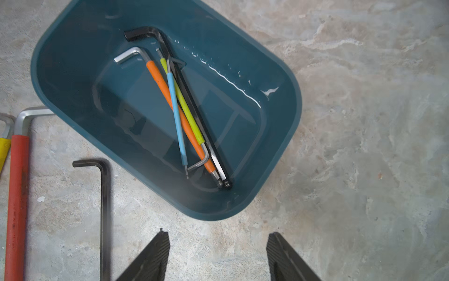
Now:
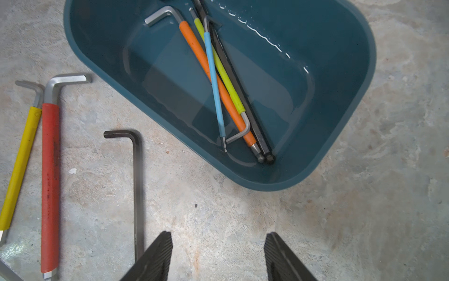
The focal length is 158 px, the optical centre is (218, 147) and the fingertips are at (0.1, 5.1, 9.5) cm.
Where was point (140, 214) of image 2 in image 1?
[106, 240]
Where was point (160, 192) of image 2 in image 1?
[127, 218]
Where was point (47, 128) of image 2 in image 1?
[16, 158]
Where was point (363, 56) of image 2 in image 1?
[292, 97]
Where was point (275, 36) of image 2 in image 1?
[231, 75]
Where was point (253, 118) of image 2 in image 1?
[212, 147]
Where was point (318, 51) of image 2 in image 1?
[265, 91]
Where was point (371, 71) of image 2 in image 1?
[299, 109]
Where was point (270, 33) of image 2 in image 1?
[227, 72]
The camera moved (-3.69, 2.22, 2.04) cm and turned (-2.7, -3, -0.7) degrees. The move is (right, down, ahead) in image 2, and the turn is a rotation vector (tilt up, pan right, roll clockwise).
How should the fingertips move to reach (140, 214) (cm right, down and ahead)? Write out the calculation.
Match in image 1: (106, 240)
Lens distortion: small
Corrected for the turn = (106, 240) rotated by (2.7, 3, 0.7) degrees = (120, 226)
Shift in x = 120 - 140 = -20 px
Pixels from centre = 120 - 218 = -98 px
Depth = (focal length * move right - pixels from centre * move ahead) / shift = (158 * (-3.69) - (-98) * 2.04) / (-20) = (-583.02 - (-199.92)) / (-20) = -383.1 / (-20) = 19.2 cm
Right of the camera ~ -9.4 cm
Down from the camera ~ 7.5 cm
Offset = (right, down, depth) - fingertips = (-9.4, 7.5, 19.2) - (0.1, 5.1, 9.5) = (-9.5, 2.4, 9.7) cm
Would the fingertips close on that exact spot? no
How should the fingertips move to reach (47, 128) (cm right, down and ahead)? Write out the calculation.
Match in image 1: (16, 158)
Lens distortion: small, but non-square pixels can throw off triangulation
Estimated depth ~ 18.8 cm
Right of the camera = (x - centre x) * depth / focal length = (47 - 218) * 18.8 / 158 = -20.3 cm
Down from the camera = (y - centre y) * depth / focal length = (128 - 147) * 18.8 / 158 = -2.3 cm
Offset = (right, down, depth) - fingertips = (-20.3, -2.3, 18.8) - (0.1, 5.1, 9.5) = (-20.4, -7.4, 9.3) cm
Would the fingertips close on that exact spot? no
